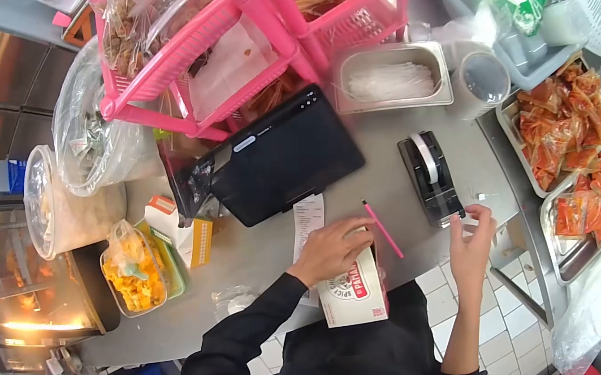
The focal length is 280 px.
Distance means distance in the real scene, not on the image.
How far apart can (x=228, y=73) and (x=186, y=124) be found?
0.114m

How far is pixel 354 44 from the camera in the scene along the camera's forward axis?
1.524 ft

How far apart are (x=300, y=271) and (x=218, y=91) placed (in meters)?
0.310

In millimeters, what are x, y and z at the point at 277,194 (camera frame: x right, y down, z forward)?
(-41, 13, 499)

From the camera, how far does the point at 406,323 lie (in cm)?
47.1

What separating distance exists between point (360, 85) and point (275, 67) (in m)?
0.162

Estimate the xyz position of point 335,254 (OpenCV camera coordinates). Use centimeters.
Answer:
(5.2, 10.2, 40.8)

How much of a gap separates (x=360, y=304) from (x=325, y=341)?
0.346 feet

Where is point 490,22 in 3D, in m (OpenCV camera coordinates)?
(0.306, -0.263, 0.307)

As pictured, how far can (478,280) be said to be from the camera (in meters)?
0.303

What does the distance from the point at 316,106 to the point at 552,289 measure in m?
0.616

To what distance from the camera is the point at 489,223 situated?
33.3cm

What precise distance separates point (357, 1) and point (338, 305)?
0.475 metres

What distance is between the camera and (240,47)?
37.9 cm

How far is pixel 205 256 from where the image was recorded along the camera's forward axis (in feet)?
1.713

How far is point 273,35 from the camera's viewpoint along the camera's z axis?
265mm

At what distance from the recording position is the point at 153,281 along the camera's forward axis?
603mm

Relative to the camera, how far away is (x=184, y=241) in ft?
1.910
